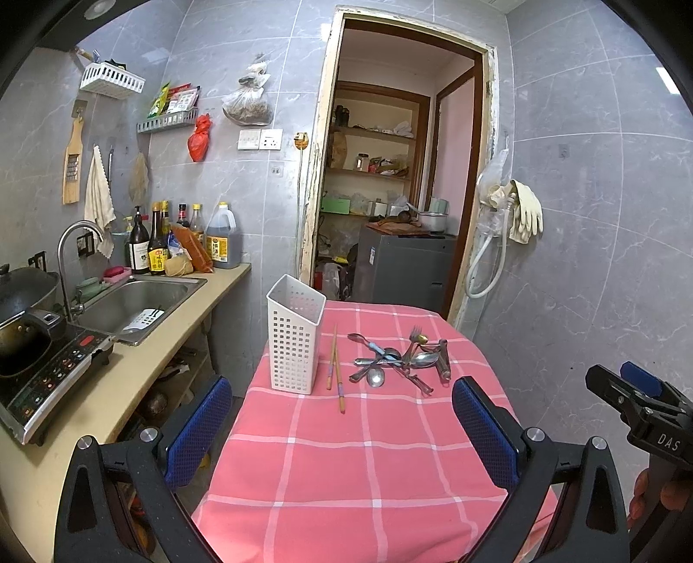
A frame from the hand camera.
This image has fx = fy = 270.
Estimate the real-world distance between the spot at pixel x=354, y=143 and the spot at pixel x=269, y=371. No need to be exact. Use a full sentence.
A string stretched from the spot at pixel x=354, y=143 to the spot at pixel x=269, y=371 would measure 2.2 m.
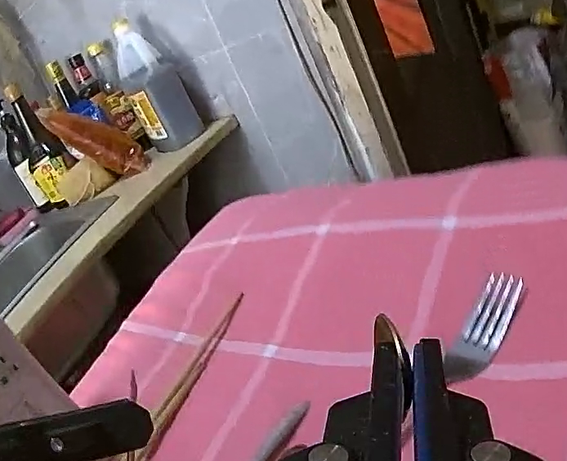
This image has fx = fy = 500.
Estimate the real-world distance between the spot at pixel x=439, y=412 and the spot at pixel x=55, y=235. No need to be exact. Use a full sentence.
A string stretched from the spot at pixel x=439, y=412 to the spot at pixel x=55, y=235 would measure 1.0 m.
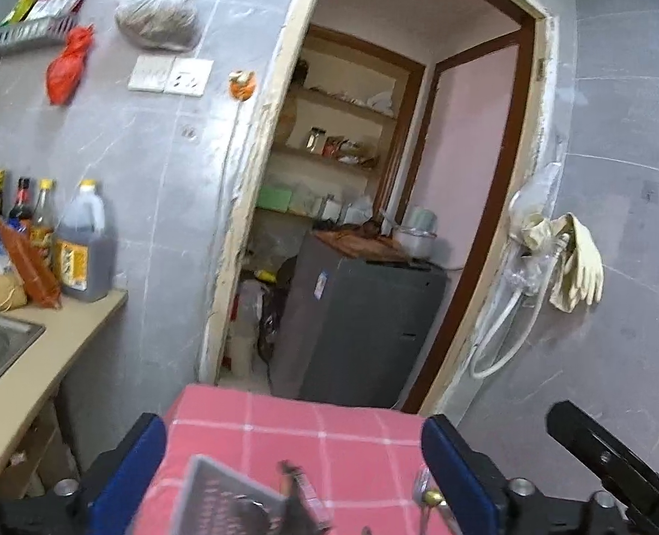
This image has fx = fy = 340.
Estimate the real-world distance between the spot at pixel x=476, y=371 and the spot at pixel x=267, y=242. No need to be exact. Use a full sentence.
A string stretched from the spot at pixel x=476, y=371 to the spot at pixel x=267, y=242 would measure 1.5 m.
